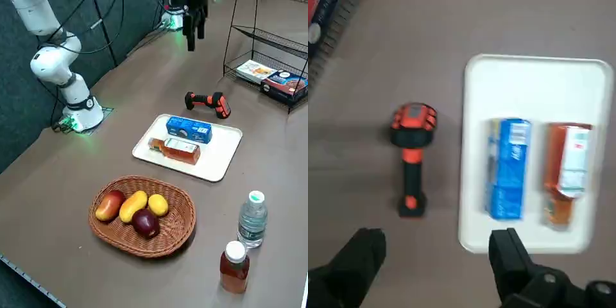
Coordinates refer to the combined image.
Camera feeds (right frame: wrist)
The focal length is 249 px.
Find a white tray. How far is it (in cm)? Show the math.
Location: (535, 241)
Edges: (461, 153), (602, 160)
Apparent size = √((602 - 461)² + (160 - 153)²) = 141 px
Physical size ≈ 27.6 cm
Distance = focal length × physical size / apparent size = 249 × 27.6 / 141 = 48.7 cm
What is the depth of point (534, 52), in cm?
44.0
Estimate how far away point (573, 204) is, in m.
0.497
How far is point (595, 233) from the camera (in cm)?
51.3
